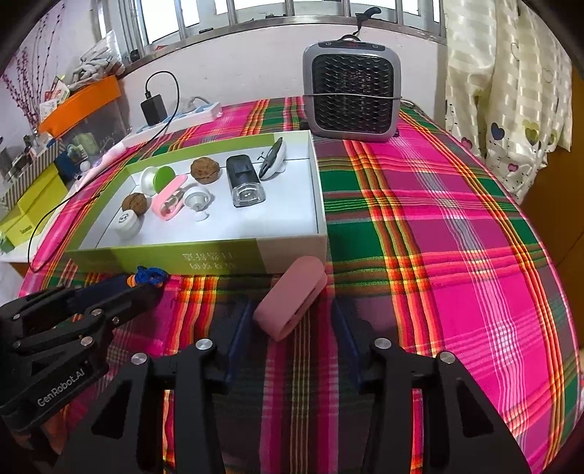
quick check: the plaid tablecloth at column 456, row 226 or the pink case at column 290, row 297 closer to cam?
pink case
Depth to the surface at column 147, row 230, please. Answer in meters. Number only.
0.184
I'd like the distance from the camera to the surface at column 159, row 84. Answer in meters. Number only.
0.422
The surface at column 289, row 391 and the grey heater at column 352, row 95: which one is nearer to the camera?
surface at column 289, row 391
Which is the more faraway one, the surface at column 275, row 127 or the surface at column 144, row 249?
surface at column 275, row 127
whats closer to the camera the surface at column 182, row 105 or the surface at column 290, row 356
surface at column 290, row 356
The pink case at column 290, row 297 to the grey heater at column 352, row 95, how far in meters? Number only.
0.228
